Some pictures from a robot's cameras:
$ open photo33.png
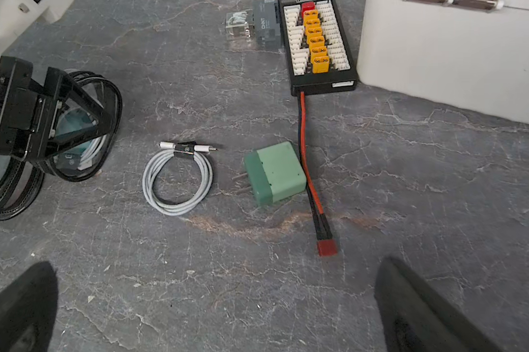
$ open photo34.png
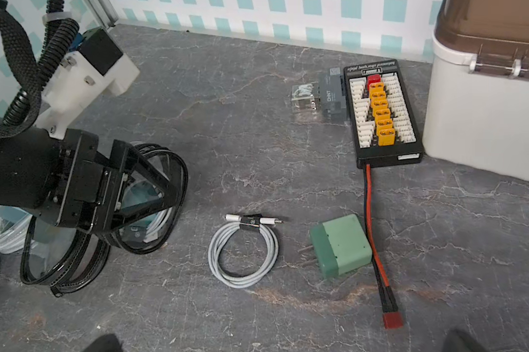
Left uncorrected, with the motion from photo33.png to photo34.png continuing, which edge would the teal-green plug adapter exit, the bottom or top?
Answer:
Bottom.
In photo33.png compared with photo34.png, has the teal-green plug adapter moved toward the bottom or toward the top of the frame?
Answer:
Toward the top.
